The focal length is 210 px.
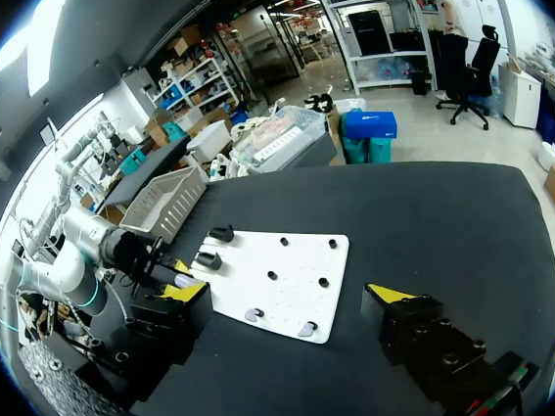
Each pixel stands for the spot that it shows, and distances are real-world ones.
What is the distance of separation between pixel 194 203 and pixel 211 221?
0.141 metres

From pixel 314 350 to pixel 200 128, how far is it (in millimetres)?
3003

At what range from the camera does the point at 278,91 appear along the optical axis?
4156mm

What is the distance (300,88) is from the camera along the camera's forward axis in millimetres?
3692

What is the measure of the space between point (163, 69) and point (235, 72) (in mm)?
1624

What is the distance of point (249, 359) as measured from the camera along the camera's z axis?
0.229 m

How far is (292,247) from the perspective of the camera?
320mm

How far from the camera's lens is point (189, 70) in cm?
285.8

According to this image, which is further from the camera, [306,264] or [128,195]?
[128,195]

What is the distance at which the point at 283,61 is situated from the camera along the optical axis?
172.15 inches

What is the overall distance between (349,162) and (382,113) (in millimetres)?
424

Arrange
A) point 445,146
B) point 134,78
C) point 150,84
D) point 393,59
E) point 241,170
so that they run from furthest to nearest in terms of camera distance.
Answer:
point 150,84, point 134,78, point 393,59, point 445,146, point 241,170

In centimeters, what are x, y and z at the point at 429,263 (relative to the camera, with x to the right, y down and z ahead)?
(19.8, 7.3, 21.0)

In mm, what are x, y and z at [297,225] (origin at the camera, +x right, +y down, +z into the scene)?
(34, 31, 358)

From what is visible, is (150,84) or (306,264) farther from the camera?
(150,84)

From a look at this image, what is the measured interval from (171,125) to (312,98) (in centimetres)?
243.9

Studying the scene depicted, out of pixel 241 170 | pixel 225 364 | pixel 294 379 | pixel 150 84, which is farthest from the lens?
pixel 150 84

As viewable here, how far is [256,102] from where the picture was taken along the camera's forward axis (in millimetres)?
3435

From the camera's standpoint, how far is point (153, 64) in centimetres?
355.8

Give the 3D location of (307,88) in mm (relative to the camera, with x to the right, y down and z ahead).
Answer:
(564, -2334, 3516)

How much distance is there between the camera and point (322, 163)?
32.22 inches

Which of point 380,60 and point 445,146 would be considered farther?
point 380,60

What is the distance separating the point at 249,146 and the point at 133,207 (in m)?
0.625
